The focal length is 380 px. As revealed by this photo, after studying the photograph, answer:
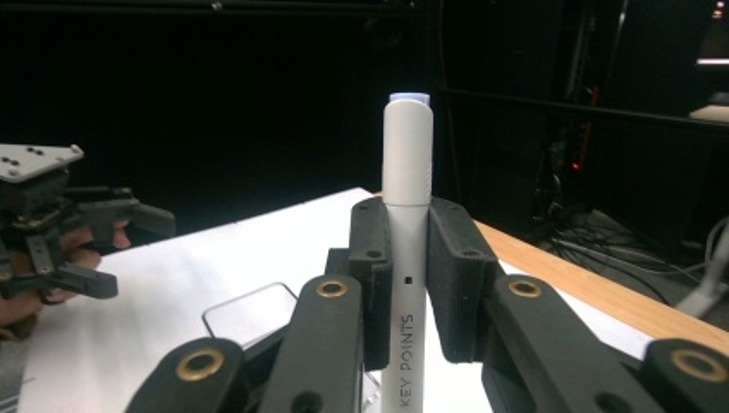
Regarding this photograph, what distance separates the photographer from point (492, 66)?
1662mm

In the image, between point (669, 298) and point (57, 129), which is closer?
point (57, 129)

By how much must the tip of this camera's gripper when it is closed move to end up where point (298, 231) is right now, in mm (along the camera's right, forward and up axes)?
(-112, 478, -33)

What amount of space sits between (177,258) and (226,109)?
0.800 metres

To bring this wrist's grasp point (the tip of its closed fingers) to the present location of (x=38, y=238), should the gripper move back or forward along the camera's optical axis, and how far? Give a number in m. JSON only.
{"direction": "forward", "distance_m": 0.194}

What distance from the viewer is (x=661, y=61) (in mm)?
1638

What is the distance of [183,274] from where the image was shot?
478 millimetres

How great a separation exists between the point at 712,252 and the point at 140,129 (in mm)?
2152

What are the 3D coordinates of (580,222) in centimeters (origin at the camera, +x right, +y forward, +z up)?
(128.2, 220.3, -9.9)

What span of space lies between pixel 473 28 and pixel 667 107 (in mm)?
915

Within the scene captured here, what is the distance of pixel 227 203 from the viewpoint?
4.200ft

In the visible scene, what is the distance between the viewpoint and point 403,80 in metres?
1.604

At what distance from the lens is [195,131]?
115.5 cm

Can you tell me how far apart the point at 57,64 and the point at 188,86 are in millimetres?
303

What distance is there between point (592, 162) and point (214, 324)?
221.0 centimetres

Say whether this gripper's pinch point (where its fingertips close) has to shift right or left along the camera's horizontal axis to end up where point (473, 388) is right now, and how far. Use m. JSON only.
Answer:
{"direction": "right", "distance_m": 0.085}

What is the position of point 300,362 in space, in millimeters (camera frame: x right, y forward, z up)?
(-9, 51, -21)

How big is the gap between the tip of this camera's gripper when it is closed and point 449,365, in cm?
27.5

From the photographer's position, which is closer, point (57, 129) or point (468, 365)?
point (468, 365)

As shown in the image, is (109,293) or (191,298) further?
(191,298)

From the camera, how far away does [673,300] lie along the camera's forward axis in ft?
5.034

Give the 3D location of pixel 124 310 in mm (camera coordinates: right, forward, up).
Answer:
(-266, 412, -116)

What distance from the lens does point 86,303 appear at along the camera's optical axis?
422 mm

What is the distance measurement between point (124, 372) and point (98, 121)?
3.018ft

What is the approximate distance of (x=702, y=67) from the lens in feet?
4.851

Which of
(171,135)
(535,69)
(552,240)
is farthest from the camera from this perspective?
(552,240)

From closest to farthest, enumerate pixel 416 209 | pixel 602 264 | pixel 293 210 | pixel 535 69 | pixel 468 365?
pixel 416 209, pixel 468 365, pixel 293 210, pixel 535 69, pixel 602 264
